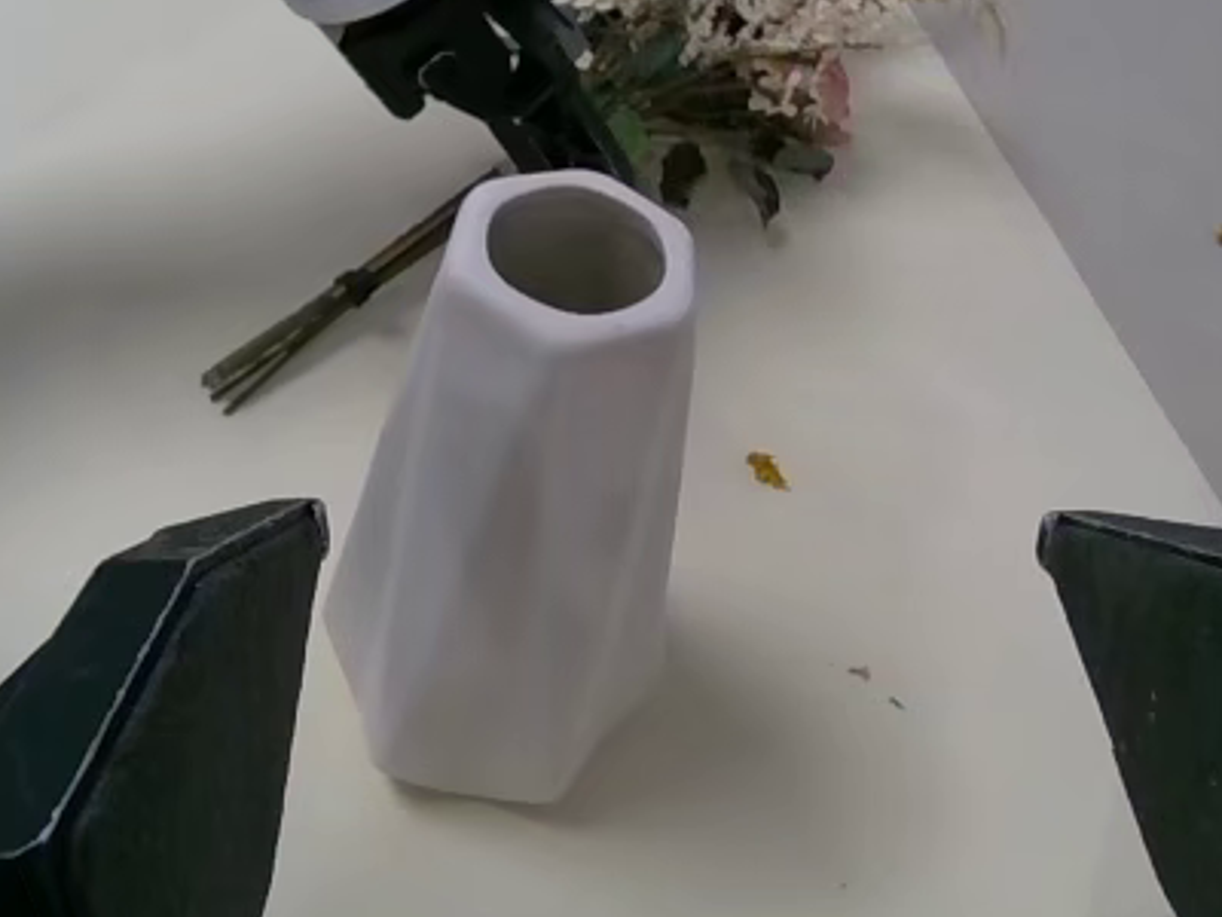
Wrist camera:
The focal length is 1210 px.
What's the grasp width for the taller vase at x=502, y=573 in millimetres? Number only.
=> 60
